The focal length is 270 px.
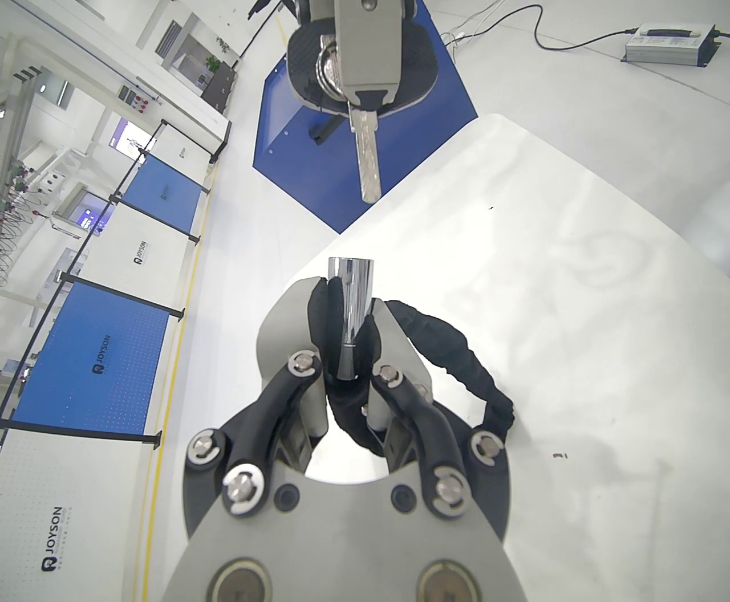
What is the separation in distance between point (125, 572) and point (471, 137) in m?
3.380

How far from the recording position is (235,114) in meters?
6.233

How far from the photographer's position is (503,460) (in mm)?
70

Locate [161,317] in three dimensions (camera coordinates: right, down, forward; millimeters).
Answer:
(-2201, 128, 3136)

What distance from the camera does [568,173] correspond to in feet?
1.113

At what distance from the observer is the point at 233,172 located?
4.334 meters

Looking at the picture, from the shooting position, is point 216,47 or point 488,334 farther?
point 216,47

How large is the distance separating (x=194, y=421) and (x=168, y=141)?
521.2 centimetres

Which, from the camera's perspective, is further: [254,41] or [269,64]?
[254,41]

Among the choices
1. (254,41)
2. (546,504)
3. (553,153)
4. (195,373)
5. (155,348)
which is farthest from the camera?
(254,41)

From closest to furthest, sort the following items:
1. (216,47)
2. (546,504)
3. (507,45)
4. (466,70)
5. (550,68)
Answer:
(546,504), (550,68), (507,45), (466,70), (216,47)

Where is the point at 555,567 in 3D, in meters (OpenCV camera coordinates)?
(0.182, 0.230, 0.215)

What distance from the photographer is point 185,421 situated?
2.230 metres

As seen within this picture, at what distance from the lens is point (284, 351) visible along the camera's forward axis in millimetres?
91

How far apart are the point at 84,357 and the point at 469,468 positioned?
132.77 inches

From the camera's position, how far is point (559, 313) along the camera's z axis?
0.294 metres

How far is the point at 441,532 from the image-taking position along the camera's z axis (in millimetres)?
54

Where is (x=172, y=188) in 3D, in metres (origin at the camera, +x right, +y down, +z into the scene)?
(-2.901, -1.935, 4.349)

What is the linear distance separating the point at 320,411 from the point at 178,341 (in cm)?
362.1

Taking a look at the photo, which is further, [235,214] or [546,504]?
[235,214]

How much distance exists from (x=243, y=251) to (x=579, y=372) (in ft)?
9.384

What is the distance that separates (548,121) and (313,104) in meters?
1.428

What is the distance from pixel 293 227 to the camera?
216.8 cm
